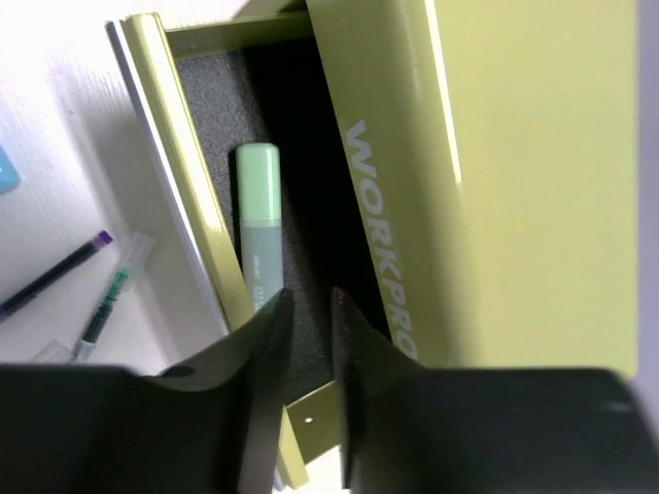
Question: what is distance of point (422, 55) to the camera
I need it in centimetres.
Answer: Depth: 13.9 centimetres.

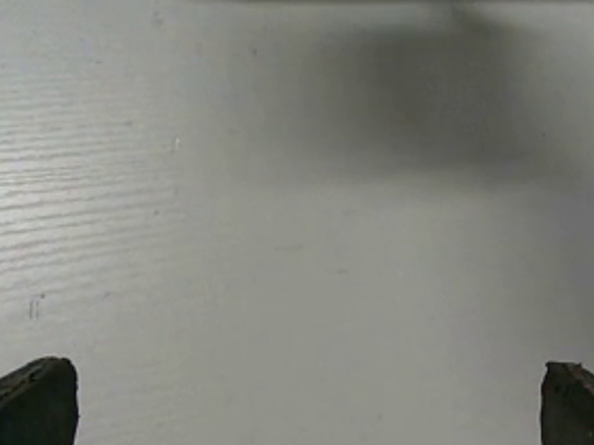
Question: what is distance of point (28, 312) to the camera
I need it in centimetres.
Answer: Depth: 28.5 centimetres.

